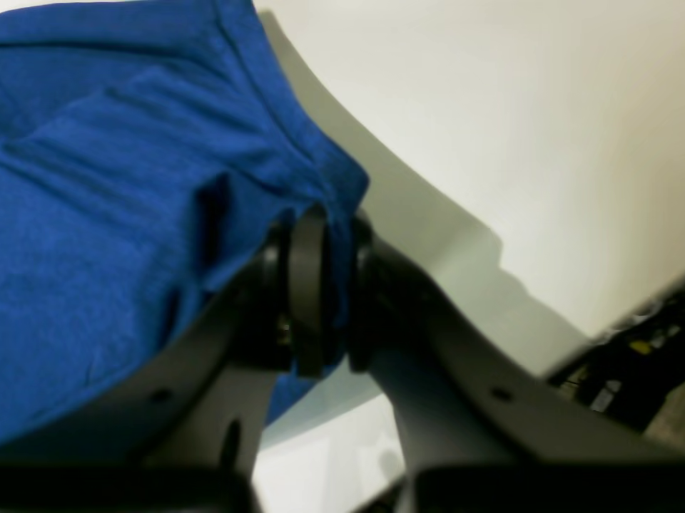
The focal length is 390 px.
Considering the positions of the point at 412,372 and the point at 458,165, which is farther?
the point at 458,165

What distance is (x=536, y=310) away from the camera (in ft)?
0.467

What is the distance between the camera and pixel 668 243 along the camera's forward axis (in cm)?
12.7

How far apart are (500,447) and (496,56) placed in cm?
15.2

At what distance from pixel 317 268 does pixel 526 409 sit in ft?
0.167

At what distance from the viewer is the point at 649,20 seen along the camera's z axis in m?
0.132

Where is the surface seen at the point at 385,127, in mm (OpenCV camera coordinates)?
(19, -57, 171)

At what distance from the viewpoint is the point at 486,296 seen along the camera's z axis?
0.150 metres

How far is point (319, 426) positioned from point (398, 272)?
11.6 cm

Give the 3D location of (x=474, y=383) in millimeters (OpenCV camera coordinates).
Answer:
(20, 20, 60)

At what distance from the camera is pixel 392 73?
0.561 feet

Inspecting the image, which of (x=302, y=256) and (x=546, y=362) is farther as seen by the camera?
(x=546, y=362)

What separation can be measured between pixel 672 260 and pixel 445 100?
100 mm

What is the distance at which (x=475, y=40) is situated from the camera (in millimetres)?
157

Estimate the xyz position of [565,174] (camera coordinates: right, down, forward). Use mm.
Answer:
(82, -30, 141)

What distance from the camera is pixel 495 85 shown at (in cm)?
15.3

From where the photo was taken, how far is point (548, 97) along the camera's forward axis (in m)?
0.144

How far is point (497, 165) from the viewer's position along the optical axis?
0.151 meters

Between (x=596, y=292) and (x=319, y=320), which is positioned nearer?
(x=319, y=320)

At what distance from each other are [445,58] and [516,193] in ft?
0.212
